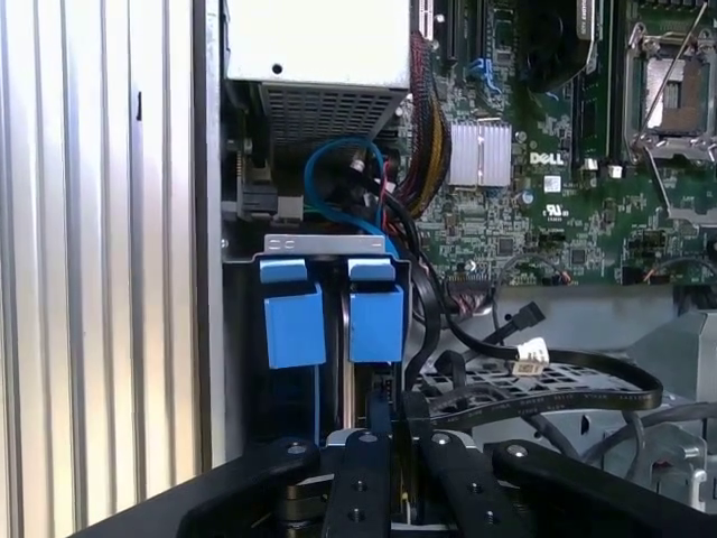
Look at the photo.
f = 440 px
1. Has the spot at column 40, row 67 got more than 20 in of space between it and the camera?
No
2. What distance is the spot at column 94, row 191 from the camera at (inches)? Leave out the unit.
11.4
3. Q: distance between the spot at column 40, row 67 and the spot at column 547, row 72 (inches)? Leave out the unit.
12.5
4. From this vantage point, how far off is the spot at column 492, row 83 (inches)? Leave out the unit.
11.9
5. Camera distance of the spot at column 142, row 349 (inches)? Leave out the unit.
11.8
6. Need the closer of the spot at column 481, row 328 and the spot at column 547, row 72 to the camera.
spot at column 547, row 72
